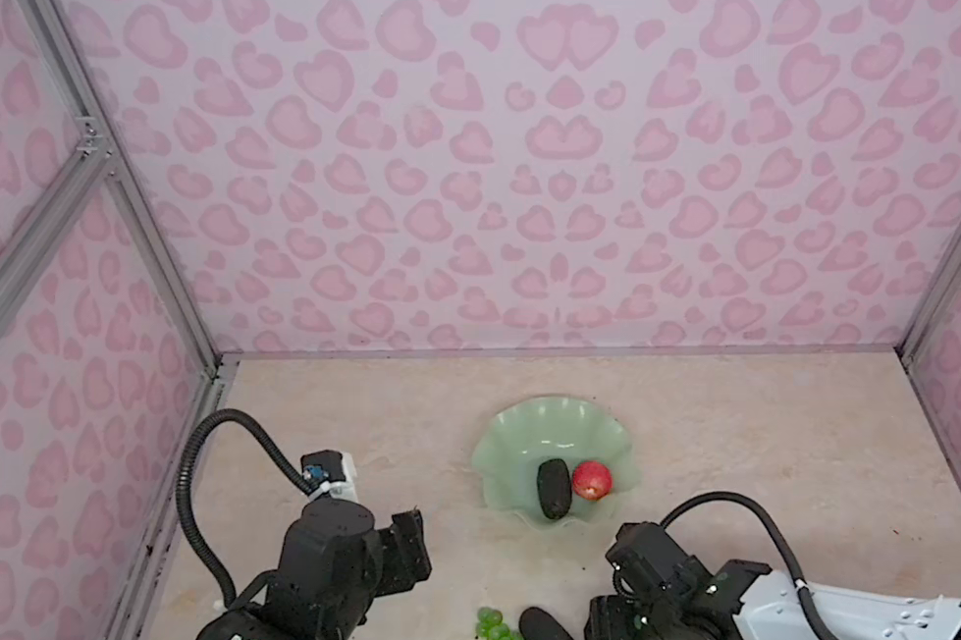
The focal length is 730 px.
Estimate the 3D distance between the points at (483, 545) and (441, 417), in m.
0.239
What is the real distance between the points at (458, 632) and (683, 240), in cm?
65.1
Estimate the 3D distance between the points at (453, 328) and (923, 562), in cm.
78.0
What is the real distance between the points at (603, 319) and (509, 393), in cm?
20.1
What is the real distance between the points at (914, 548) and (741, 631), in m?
0.511
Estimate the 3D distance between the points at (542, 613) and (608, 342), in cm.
51.7
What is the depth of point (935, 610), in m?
0.510
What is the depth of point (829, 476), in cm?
107.8
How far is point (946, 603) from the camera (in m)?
0.511
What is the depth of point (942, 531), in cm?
102.0
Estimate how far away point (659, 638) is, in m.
0.749
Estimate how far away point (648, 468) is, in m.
1.087
